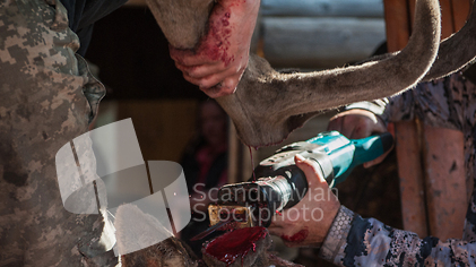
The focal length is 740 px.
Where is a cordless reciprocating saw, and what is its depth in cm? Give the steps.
Location: (291, 179)
Edge pixels: (196, 238), (390, 134)
Apparent span = √((390 - 196)² + (238 - 134)²) = 220 px
Actual span ≈ 37.9 cm
Distance = focal length · actual span / apparent span = 740 · 37.9 / 220 = 127.5 cm
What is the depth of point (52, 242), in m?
1.04
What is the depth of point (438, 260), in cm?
131.5
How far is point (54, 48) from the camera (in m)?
1.00
